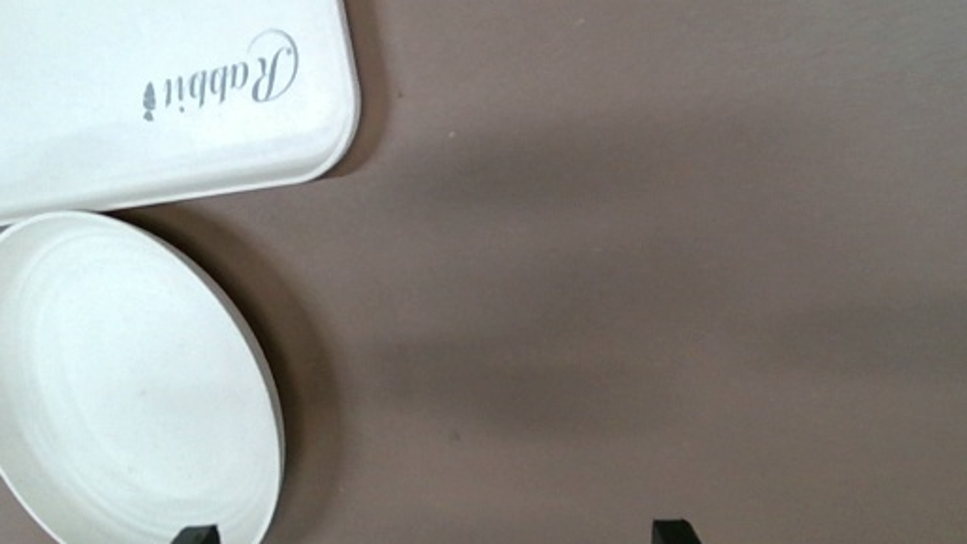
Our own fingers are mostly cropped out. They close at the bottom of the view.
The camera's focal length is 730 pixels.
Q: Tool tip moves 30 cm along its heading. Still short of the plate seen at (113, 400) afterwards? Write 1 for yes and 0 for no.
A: 0
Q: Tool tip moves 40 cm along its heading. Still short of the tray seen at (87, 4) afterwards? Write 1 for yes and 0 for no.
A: 0
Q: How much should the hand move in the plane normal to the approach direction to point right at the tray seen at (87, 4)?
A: left by 16.3 cm / up by 15.8 cm
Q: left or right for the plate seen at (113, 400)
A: left
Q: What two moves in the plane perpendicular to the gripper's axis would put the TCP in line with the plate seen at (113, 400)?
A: left by 18.5 cm / down by 3.4 cm
